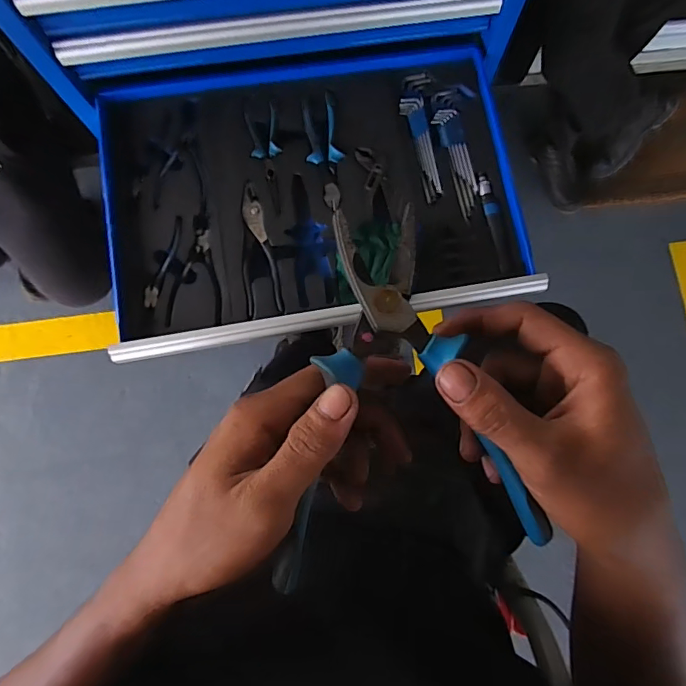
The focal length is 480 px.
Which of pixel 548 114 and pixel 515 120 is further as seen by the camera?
pixel 515 120

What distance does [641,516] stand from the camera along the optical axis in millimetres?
229

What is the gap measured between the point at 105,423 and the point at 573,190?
5.103ft

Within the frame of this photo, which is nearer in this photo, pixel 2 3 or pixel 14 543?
pixel 2 3

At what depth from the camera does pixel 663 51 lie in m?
1.402

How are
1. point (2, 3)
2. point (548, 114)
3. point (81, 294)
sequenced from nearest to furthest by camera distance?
point (2, 3), point (81, 294), point (548, 114)

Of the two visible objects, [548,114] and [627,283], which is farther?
[627,283]

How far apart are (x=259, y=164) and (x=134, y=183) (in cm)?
19.2

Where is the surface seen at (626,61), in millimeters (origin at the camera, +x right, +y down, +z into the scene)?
(688, -684, 1110)

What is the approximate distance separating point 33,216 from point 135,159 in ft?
1.315

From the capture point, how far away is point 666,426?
1.539 meters

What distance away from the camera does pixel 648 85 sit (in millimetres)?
1207

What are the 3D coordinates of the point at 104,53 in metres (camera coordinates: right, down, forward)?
(-0.329, -0.402, 0.675)

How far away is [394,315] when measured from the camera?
24.1cm

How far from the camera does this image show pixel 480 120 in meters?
0.741

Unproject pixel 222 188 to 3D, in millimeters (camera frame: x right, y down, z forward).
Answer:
(-178, -232, 719)

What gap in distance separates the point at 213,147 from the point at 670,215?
1.388 metres

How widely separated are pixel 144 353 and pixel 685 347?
156.3 centimetres

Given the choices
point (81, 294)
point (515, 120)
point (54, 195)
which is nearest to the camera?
point (54, 195)

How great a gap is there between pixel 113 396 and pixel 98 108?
876mm

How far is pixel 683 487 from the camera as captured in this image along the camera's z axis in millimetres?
1511

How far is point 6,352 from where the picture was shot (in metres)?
1.400

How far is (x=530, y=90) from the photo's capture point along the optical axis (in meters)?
1.425
